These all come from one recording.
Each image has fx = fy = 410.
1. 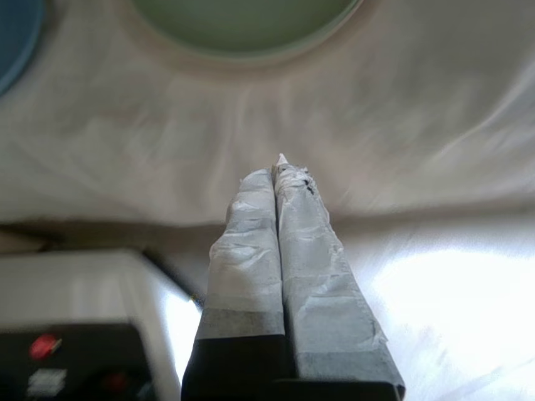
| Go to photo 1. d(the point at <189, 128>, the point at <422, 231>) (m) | 0.552 |
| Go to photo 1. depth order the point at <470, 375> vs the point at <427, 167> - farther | point at <470, 375> |
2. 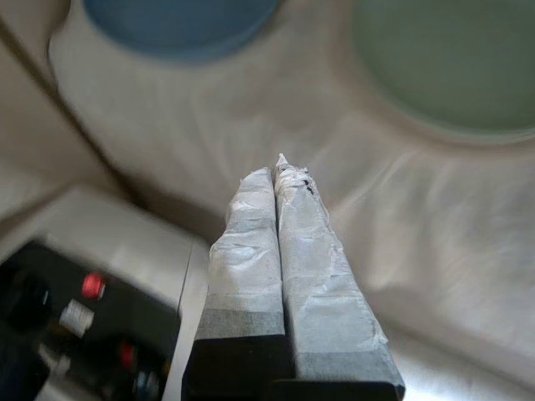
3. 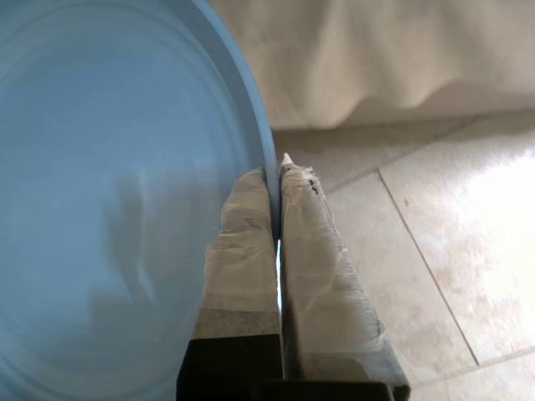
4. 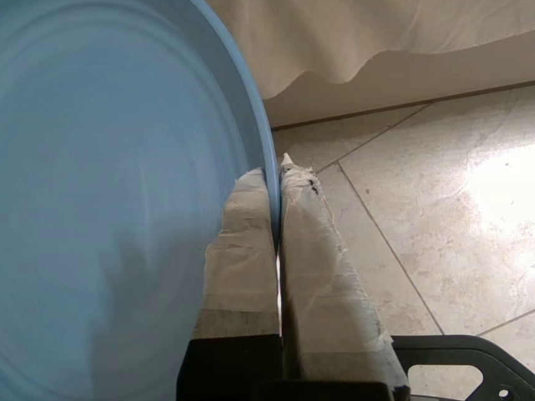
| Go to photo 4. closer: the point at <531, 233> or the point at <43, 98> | point at <43, 98> |
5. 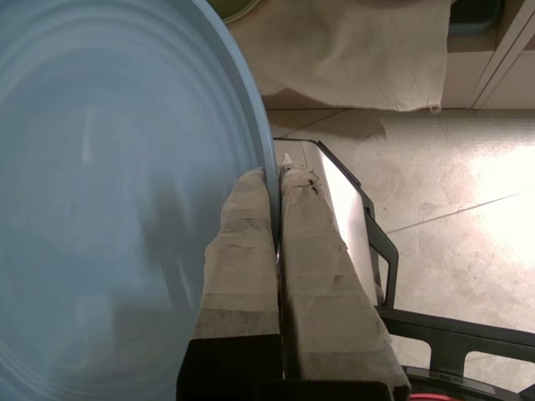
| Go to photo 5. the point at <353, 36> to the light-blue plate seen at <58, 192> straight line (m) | 0.503 |
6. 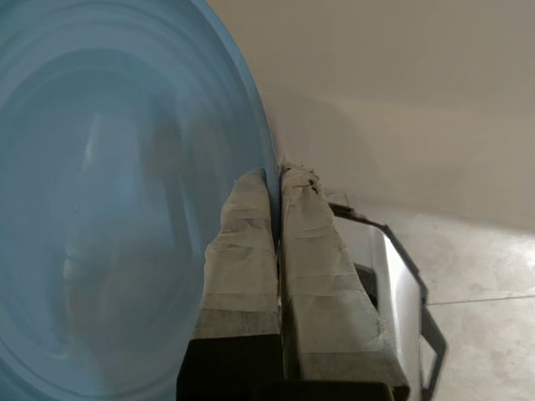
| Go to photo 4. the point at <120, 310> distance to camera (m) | 0.166 |
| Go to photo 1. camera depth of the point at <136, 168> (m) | 0.345 |
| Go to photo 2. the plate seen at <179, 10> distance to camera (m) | 0.401 |
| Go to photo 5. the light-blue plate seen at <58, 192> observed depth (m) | 0.184 |
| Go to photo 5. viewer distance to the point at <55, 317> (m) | 0.184 |
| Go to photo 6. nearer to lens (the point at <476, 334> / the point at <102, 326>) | point at <102, 326> |
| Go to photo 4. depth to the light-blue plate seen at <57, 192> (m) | 0.174 |
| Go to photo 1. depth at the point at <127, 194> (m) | 0.375 |
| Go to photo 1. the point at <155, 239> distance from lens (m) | 0.529 |
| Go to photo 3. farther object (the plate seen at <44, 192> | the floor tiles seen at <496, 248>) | floor tiles |
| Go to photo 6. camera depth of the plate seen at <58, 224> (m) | 0.185 |
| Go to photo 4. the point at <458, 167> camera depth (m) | 0.624 |
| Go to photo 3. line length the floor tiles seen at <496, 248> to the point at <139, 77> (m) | 0.603 |
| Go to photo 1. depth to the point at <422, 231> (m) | 0.737 |
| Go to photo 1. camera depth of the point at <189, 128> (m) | 0.314 |
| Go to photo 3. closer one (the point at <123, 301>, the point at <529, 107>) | point at <123, 301> |
